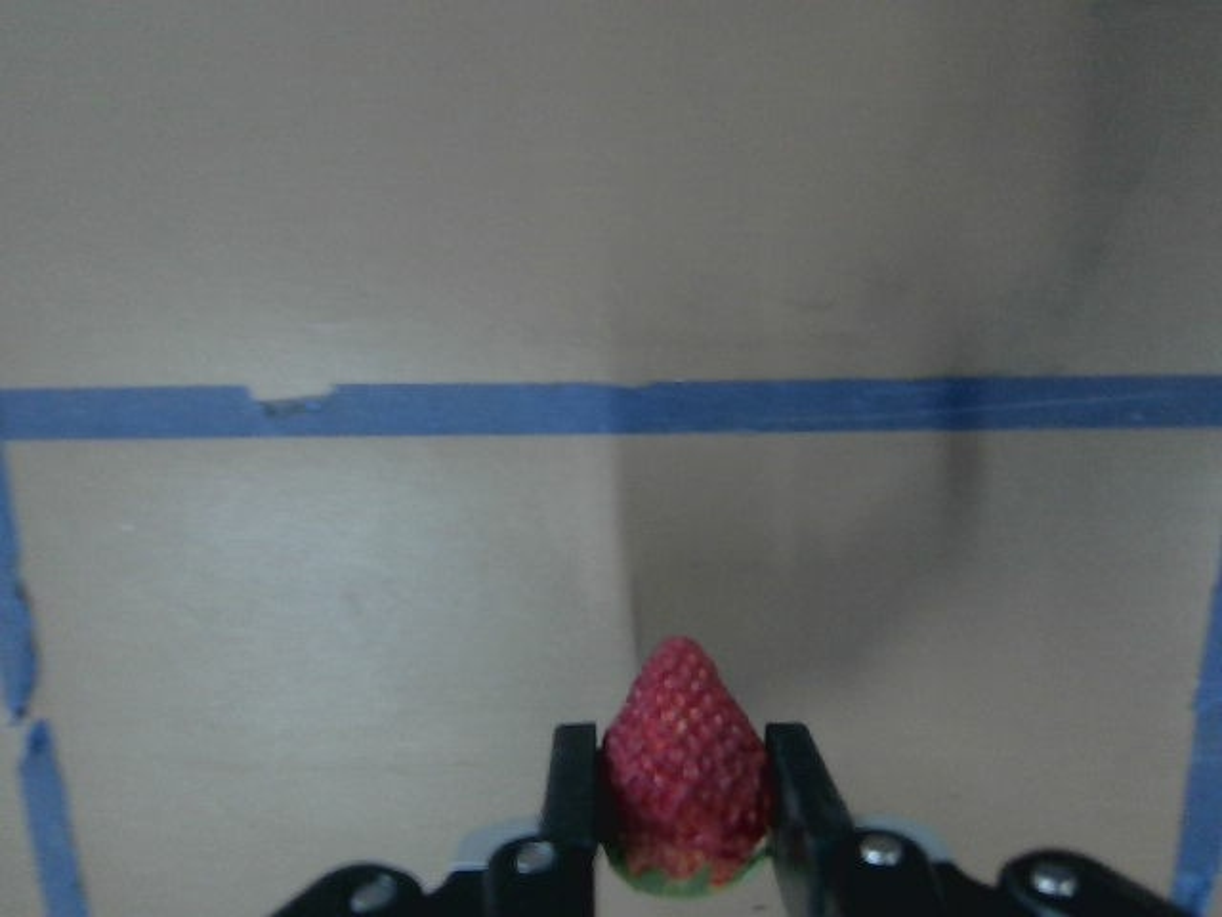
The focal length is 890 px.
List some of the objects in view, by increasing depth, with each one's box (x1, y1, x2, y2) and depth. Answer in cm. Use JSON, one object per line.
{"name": "blue tape", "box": [0, 376, 1222, 439], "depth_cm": 16.6}
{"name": "blue tape", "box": [0, 443, 36, 722], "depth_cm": 17.9}
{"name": "blue tape", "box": [19, 720, 88, 917], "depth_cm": 18.5}

